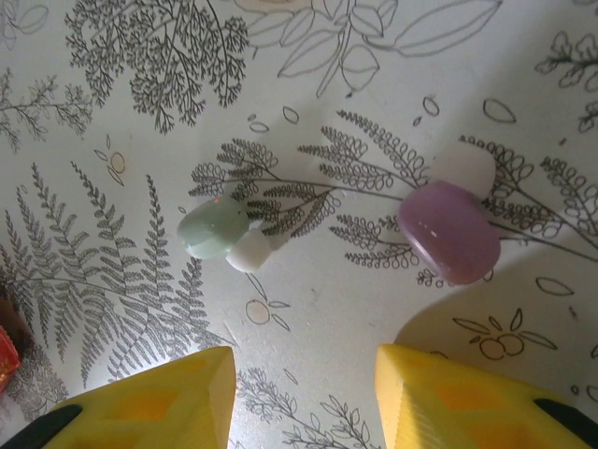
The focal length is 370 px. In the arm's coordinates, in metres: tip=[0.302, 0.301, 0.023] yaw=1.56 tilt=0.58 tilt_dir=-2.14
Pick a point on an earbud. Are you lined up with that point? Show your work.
Earbud: pixel (447, 229)
Going straight down, the gripper lands at: (323, 347)
Offset right in the picture ≈ 0.034 m
Offset up in the picture ≈ 0.037 m
Picture right, in the arm's axes = (cos(yaw), sin(yaw)) = (cos(1.56), sin(1.56)) = (0.011, 1.000)
Picture up, in the arm's axes = (-sin(yaw), cos(yaw)) = (-1.000, 0.011)
Move = offset right × picture right + offset up × picture up = 0.034 × (0.011, 1.000) + 0.037 × (-1.000, 0.011) = (-0.037, 0.034) m
Goal = tip + move = (0.302, 0.301) + (-0.037, 0.034) = (0.265, 0.335) m
Distance to move = √((-0.037)² + 0.034²) = 0.050 m
Lined up (within 0.02 m)? 0.050 ≥ 0.02, so no
